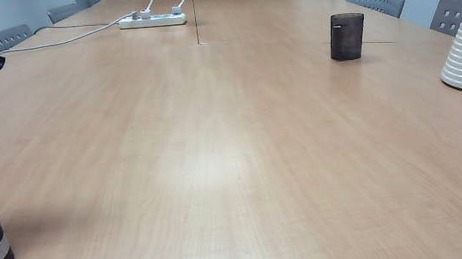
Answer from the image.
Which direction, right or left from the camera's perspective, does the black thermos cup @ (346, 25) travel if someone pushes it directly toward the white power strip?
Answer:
left
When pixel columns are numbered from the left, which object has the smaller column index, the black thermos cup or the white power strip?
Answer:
the white power strip
